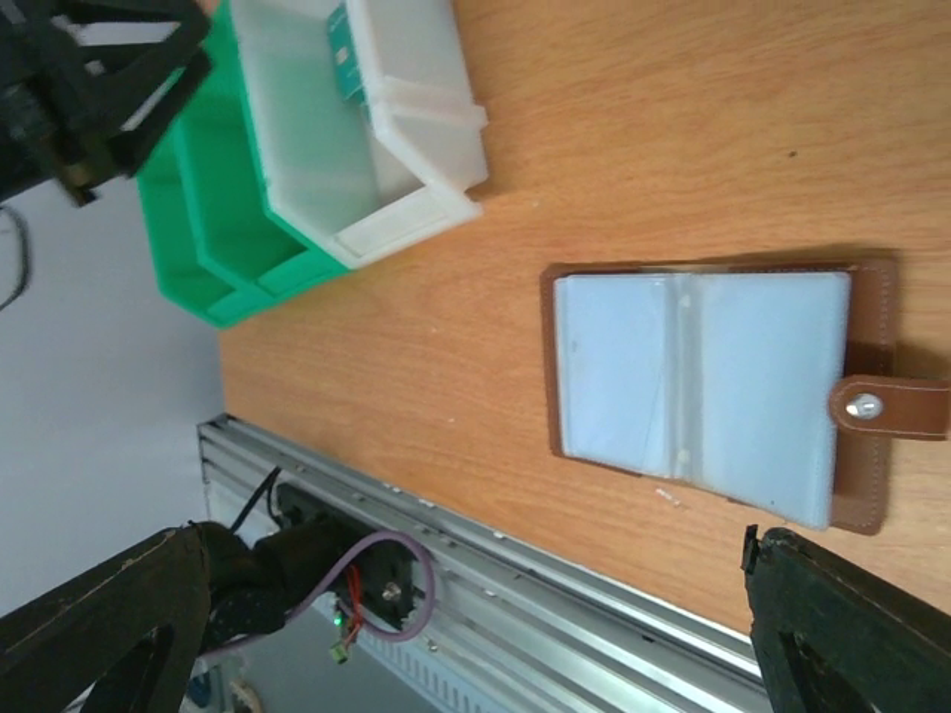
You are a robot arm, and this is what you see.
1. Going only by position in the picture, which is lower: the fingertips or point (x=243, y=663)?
In the picture, point (x=243, y=663) appears lower than the fingertips.
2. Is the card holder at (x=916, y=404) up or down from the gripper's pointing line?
Move the gripper down.
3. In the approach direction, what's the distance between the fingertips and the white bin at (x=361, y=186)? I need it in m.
0.330 m.
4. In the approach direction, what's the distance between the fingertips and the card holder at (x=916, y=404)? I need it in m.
0.097 m.
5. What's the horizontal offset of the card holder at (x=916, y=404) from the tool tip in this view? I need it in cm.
Should be 14.8 cm to the right.
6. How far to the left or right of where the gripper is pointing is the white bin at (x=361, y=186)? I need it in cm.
7.7 cm to the left, more or less.
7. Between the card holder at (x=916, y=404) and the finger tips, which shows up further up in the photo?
The card holder at (x=916, y=404) is further up in the photo.
